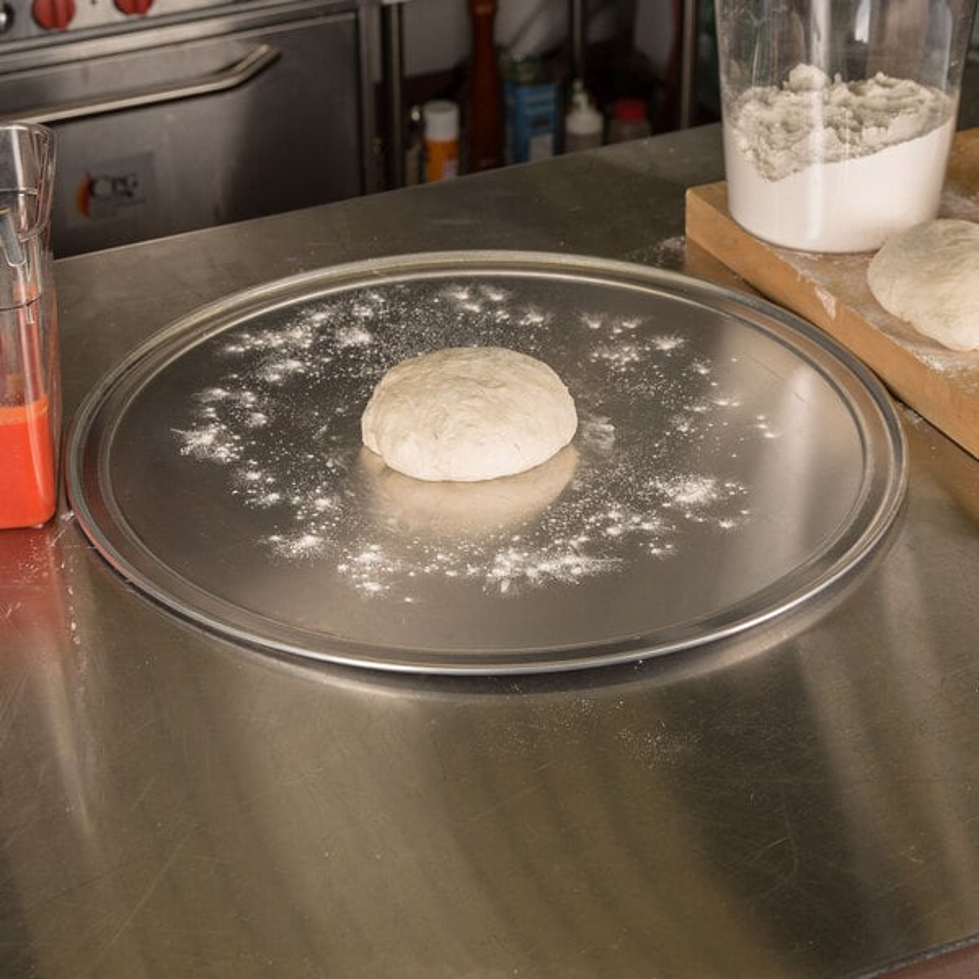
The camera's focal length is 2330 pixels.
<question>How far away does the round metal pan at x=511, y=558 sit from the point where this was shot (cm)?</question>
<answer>The depth is 123.6 cm.</answer>
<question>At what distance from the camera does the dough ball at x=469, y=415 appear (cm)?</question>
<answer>The depth is 130.3 cm.</answer>
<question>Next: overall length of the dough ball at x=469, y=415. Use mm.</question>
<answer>Looks like 119 mm.</answer>
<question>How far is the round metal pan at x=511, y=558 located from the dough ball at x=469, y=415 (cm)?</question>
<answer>That's roughly 10.5 cm.</answer>
